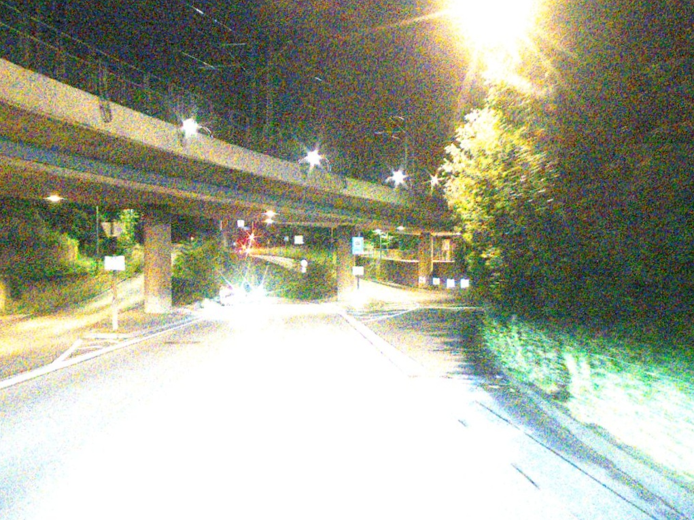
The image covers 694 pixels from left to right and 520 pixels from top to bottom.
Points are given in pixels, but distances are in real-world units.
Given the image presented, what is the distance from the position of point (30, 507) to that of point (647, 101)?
334 inches

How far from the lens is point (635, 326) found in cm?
1427

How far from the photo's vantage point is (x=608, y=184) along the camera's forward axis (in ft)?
39.7

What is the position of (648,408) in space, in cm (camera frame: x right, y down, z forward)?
(275, 129, 1001)

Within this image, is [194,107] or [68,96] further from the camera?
[194,107]

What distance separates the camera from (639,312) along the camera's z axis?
511 inches

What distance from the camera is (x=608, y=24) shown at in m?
13.2

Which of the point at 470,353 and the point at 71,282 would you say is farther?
the point at 71,282

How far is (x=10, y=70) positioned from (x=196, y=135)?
48.7 feet

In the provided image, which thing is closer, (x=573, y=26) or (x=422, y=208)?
(x=573, y=26)

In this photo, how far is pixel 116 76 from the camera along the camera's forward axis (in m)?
35.1

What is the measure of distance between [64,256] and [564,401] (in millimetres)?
67556

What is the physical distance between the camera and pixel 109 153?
36897 mm

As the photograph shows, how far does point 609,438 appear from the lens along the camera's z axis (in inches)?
409

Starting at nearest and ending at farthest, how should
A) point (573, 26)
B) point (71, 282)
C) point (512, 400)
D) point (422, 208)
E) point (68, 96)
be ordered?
point (573, 26), point (512, 400), point (68, 96), point (71, 282), point (422, 208)

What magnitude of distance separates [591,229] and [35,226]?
6493cm

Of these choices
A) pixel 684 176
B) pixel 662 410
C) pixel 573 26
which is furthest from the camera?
pixel 573 26

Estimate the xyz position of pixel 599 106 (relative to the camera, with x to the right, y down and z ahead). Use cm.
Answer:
(298, -172, 1300)

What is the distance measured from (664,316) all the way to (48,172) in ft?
84.5

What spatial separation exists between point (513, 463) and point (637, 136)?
13.9 ft

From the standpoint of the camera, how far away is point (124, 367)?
70.3 ft

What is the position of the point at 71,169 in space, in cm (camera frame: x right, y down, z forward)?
(-898, -280, 3575)

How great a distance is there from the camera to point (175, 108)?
40336 millimetres
